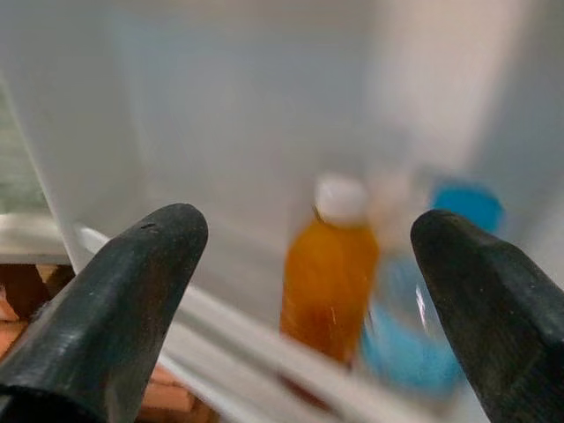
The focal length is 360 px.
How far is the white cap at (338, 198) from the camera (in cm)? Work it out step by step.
Actual size ≈ 2.8 cm
Edges: (315, 198), (367, 198)
Apparent size = 367 − 315 = 52 px
Distance = focal length × actual size ÷ apparent size = 360 × 2.8 ÷ 52 = 19.4 cm
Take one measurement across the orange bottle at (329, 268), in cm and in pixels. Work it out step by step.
Actual size ≈ 10.5 cm
Edges: (310, 346), (353, 179)
Apparent size = √((353 − 310)² + (346 − 179)²) = 172 px
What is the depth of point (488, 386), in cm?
6.9
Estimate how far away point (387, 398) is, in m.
0.189
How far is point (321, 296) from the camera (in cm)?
20.6
